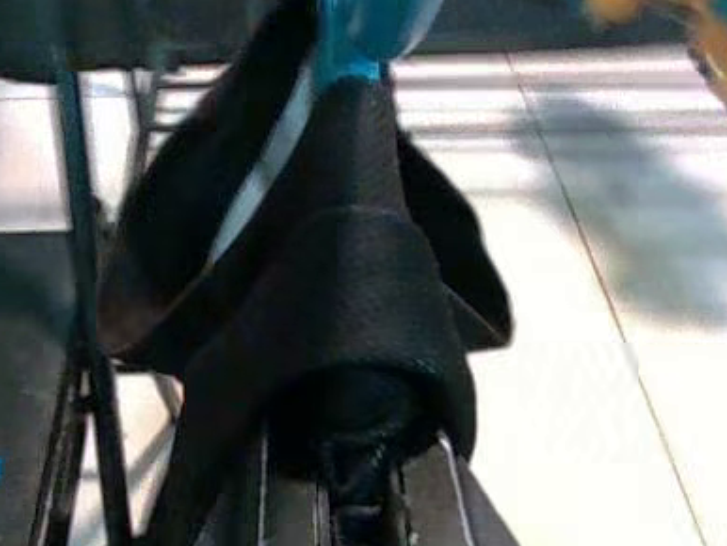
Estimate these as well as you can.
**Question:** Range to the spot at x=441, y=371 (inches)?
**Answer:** 3.2 in

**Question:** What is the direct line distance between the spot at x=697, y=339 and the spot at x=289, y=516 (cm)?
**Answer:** 108.6 cm

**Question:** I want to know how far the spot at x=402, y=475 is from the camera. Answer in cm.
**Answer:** 7.9 cm

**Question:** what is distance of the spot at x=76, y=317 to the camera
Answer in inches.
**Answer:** 22.9 in

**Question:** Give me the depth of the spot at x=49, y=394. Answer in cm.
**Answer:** 53.1 cm

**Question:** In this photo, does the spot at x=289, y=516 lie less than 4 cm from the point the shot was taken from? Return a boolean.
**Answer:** false

